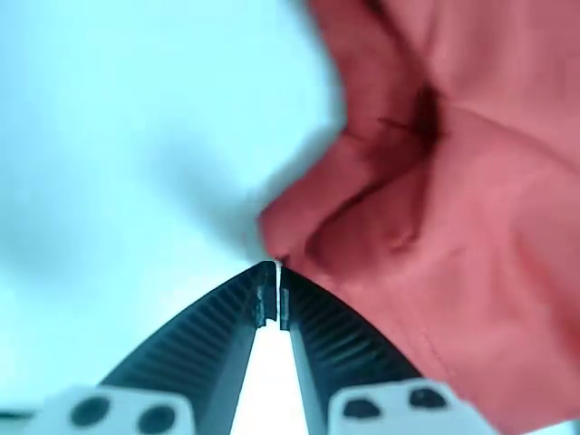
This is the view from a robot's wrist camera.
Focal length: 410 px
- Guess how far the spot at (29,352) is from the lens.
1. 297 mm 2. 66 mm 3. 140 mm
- 3
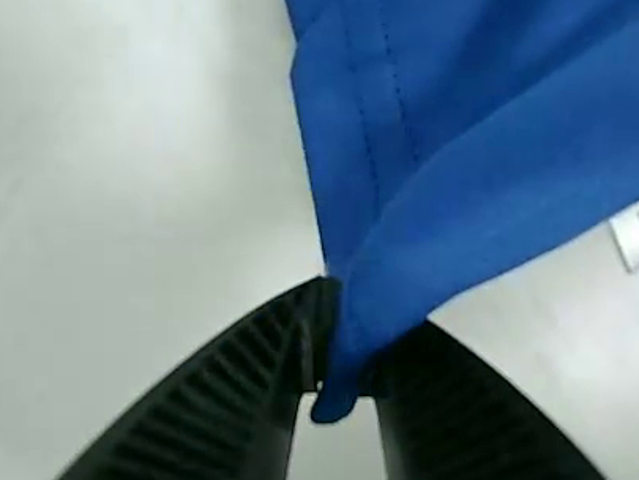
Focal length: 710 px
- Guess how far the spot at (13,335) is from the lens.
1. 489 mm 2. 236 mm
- 2
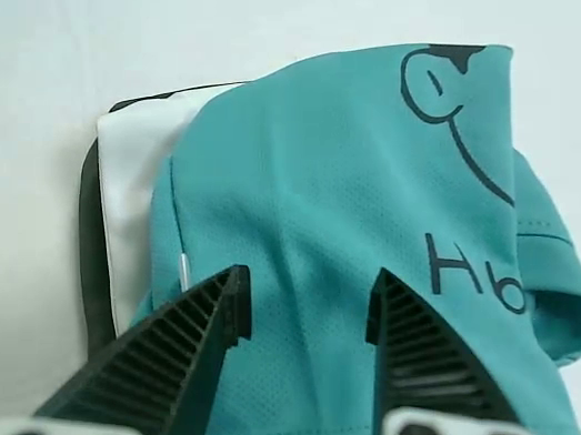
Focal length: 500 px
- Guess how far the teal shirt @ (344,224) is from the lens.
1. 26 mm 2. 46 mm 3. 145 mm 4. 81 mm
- 3
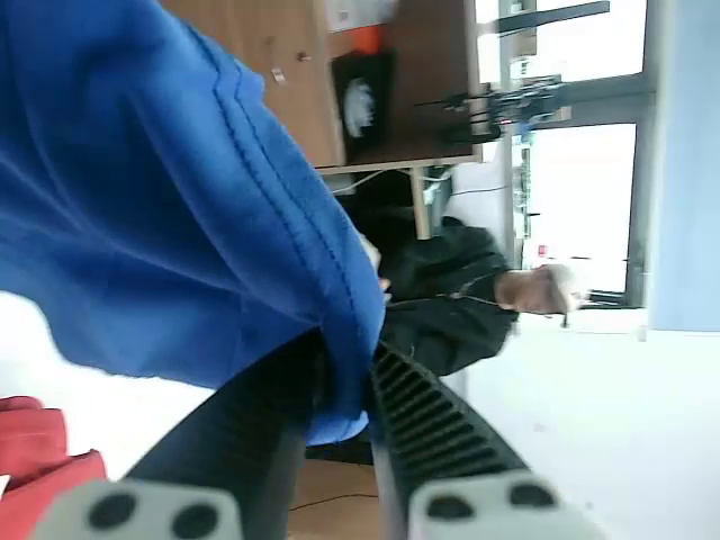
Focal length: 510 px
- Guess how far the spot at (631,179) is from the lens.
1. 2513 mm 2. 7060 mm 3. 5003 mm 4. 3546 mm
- 1
